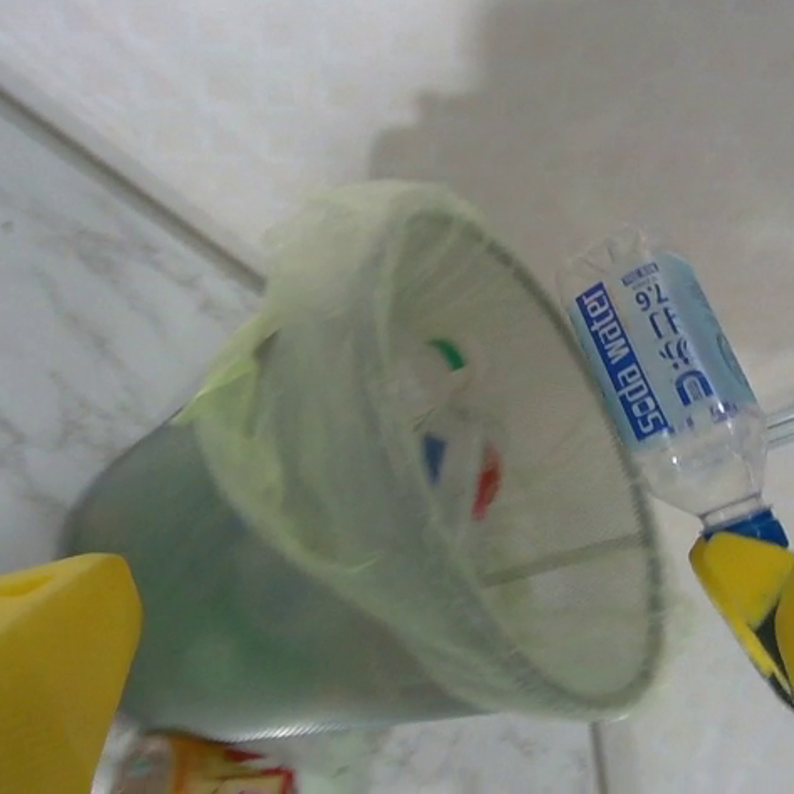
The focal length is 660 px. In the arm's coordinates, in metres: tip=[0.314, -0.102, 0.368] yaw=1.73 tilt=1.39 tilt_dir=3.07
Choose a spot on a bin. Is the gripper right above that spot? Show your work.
Bin: pixel (135, 526)
Going straight down, the gripper lands: left of the picture
Gap right in the picture ≈ 0.062 m
Gap up in the picture ≈ 0.137 m
Picture right, in the arm's axes = (cos(yaw), sin(yaw)) = (cos(1.73), sin(1.73)) = (-0.159, 0.987)
Picture up, in the arm's axes = (-sin(yaw), cos(yaw)) = (-0.987, -0.159)
Move = gap right · picture right + gap up · picture up = 0.062 · (-0.159, 0.987) + 0.137 · (-0.987, -0.159) = (-0.145, 0.039) m
Target = tip + move = (0.314, -0.102) + (-0.145, 0.039) = (0.169, -0.063) m
Length of the move = √((-0.145)² + 0.039²) = 0.150 m
Lined up (within 0.02 m)? 0.150 ≥ 0.02, so no
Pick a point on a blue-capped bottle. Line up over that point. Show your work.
Blue-capped bottle: pixel (663, 375)
Going straight down, the gripper lands: left of the picture
Gap right in the picture ≈ 0.147 m
Gap up in the picture ≈ 0.162 m
Picture right, in the arm's axes = (cos(yaw), sin(yaw)) = (cos(1.73), sin(1.73)) = (-0.159, 0.987)
Picture up, in the arm's axes = (-sin(yaw), cos(yaw)) = (-0.987, -0.159)
Move = gap right · picture right + gap up · picture up = 0.147 · (-0.159, 0.987) + 0.162 · (-0.987, -0.159) = (-0.183, 0.119) m
Target = tip + move = (0.314, -0.102) + (-0.183, 0.119) = (0.131, 0.017) m
Length of the move = √((-0.183)² + 0.119²) = 0.218 m
Lined up before moving (within 0.02 m)? 0.218 ≥ 0.02, so no
